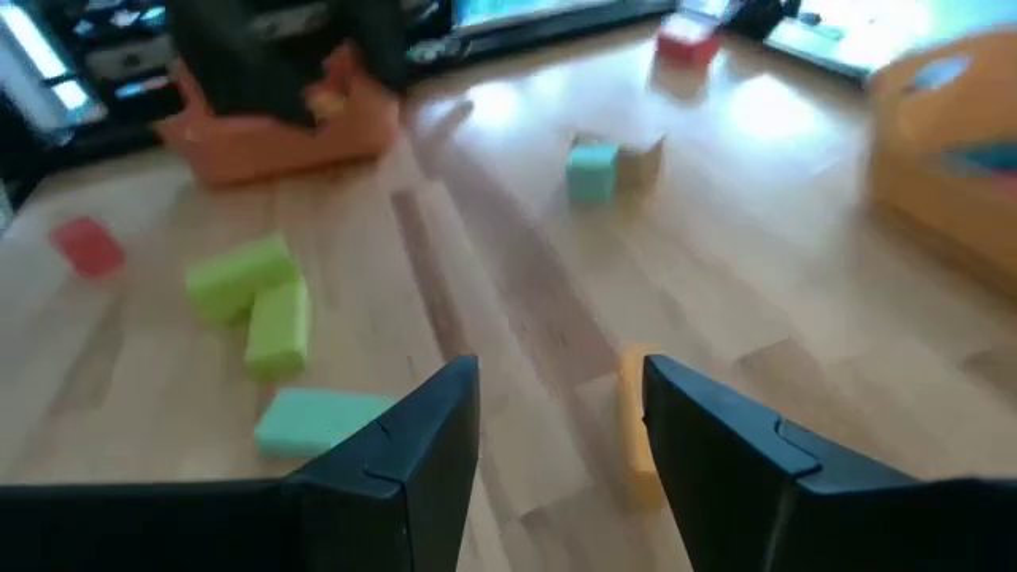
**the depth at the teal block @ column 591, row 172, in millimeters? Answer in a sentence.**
The z-distance from the camera to the teal block @ column 591, row 172 is 350 mm.

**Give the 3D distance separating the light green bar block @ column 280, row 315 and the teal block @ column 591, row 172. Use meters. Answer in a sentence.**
Measured point to point, the light green bar block @ column 280, row 315 and the teal block @ column 591, row 172 are 0.216 m apart.

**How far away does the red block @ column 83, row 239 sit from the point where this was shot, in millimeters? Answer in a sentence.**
From the viewpoint of this photo, the red block @ column 83, row 239 is 359 mm away.

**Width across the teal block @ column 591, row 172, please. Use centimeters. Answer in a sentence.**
The teal block @ column 591, row 172 is approximately 3.2 cm in width.

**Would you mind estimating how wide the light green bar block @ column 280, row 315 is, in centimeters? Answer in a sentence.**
The breadth of the light green bar block @ column 280, row 315 is about 3.3 cm.

